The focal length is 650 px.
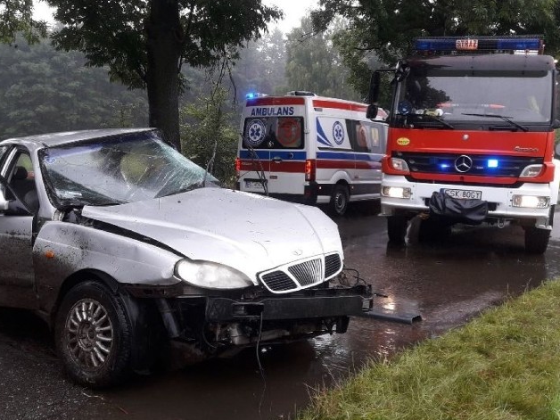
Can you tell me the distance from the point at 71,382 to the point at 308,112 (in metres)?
10.00

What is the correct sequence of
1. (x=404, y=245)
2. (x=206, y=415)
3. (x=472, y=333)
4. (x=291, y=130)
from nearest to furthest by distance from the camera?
(x=206, y=415), (x=472, y=333), (x=404, y=245), (x=291, y=130)

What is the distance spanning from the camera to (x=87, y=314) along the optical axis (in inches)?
164

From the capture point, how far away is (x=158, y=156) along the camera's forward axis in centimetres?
560

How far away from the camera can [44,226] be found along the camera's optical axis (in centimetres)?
458

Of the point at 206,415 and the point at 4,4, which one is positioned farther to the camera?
the point at 4,4

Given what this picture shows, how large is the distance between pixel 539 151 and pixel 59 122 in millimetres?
44509

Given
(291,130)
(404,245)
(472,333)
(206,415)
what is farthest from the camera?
(291,130)

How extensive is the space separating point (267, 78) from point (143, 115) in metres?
39.1

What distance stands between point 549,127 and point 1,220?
6.77m

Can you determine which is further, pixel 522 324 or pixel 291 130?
pixel 291 130

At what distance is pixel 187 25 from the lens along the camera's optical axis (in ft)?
40.7

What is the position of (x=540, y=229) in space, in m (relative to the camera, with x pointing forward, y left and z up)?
(9.12, -3.65, -0.27)

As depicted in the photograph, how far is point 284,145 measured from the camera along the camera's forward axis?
545 inches

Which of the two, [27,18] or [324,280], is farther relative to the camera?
[27,18]

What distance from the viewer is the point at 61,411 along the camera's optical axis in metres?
3.83

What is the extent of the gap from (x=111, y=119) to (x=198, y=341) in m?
39.0

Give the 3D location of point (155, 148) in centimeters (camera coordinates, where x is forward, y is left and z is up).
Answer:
(568, 108, 53)

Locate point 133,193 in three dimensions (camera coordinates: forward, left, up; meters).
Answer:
(5.02, 1.12, 0.13)

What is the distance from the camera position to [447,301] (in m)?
6.58

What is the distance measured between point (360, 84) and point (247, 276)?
1983 cm

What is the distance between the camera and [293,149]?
13757mm

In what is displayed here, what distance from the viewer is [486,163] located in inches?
341
